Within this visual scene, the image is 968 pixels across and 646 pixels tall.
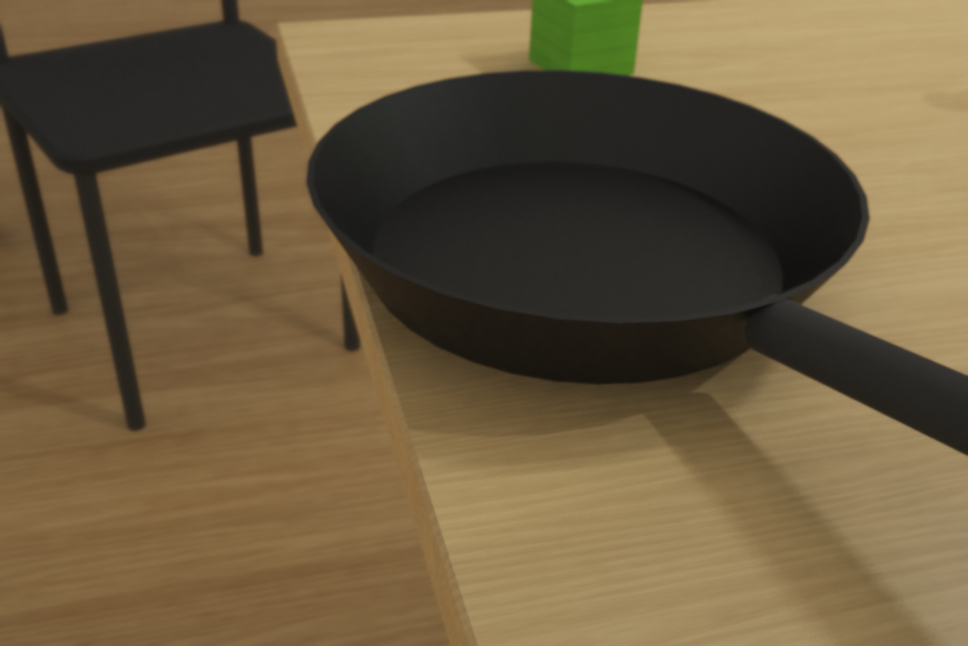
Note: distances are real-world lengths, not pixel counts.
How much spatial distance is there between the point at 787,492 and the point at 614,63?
384mm

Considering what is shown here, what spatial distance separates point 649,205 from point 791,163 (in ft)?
0.23

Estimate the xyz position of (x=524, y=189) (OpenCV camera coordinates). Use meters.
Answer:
(0.021, -0.068, 0.514)

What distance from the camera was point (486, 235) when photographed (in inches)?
18.63

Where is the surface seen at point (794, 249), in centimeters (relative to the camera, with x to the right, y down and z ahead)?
(14.0, -3.3, 45.6)

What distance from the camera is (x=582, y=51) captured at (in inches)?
25.07

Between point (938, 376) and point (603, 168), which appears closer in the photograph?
point (938, 376)

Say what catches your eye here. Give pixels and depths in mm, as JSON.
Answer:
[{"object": "pan", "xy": [612, 234], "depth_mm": 478}]

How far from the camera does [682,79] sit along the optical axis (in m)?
0.66

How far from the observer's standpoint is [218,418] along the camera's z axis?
1.58m

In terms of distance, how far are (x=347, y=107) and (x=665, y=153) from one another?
0.20m

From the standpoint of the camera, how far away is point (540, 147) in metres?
0.54

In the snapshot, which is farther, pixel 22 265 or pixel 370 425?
pixel 22 265

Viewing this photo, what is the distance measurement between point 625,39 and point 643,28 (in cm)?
10.7

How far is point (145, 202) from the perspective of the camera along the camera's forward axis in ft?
7.09

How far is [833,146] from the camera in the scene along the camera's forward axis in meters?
0.58

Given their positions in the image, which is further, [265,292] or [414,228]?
[265,292]

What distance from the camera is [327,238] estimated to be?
2.06m
